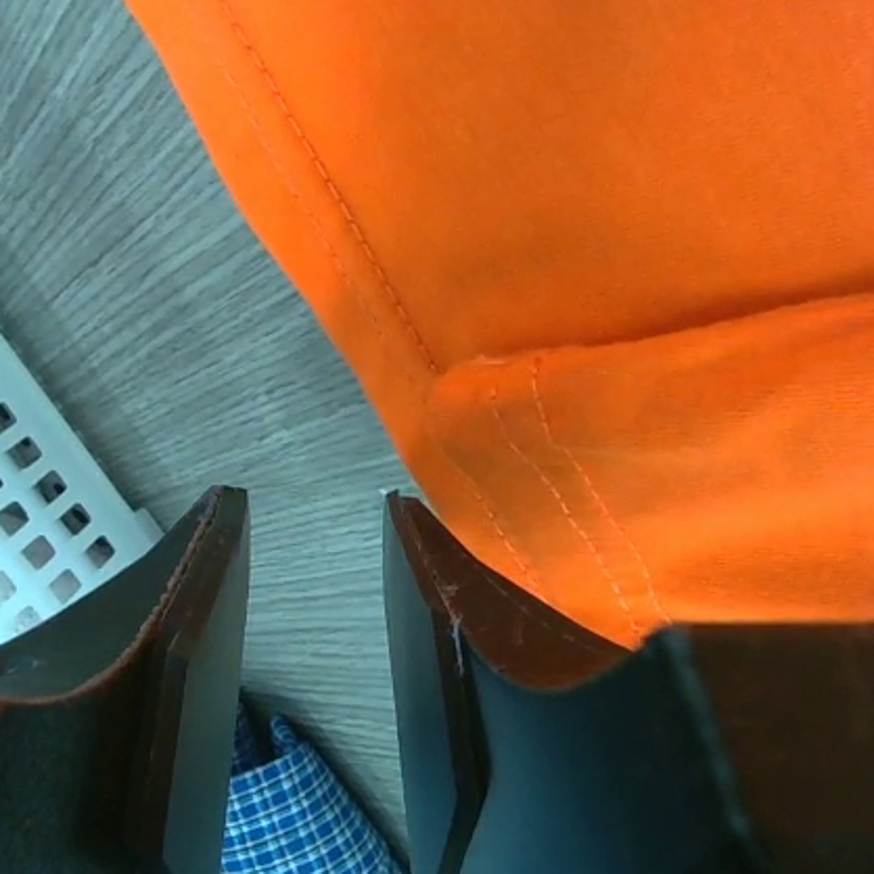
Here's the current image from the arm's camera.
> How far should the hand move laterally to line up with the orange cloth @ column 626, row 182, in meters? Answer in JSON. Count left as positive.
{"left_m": -0.040}
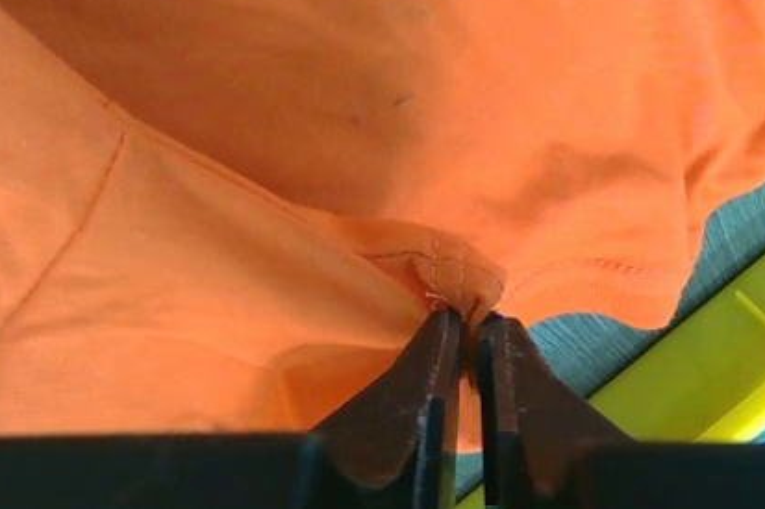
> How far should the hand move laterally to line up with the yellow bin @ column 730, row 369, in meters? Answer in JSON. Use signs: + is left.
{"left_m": -0.105}
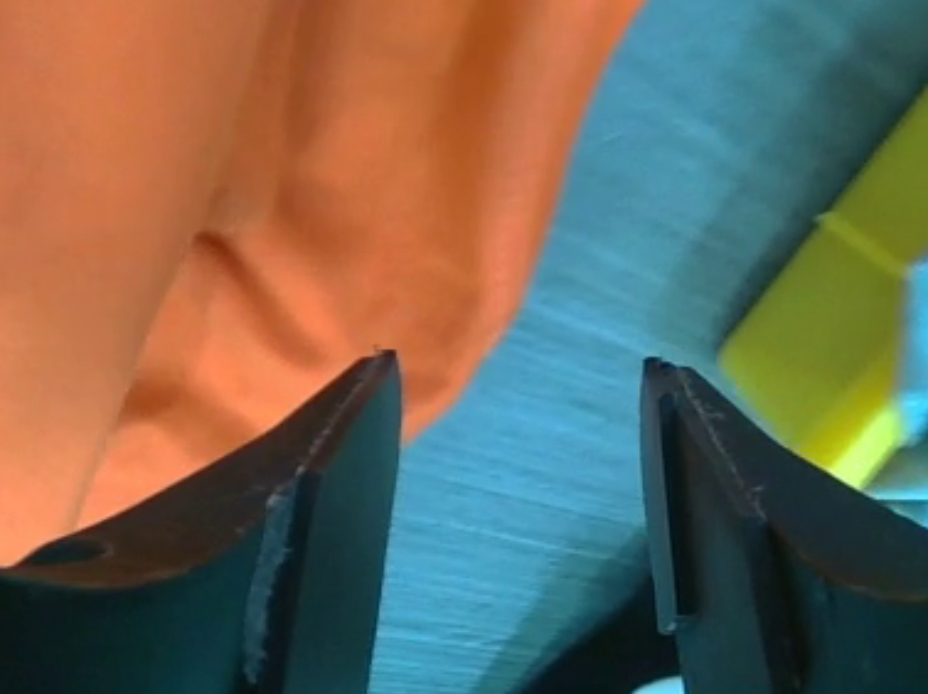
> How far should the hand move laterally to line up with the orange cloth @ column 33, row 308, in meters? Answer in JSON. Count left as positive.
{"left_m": 0.078}
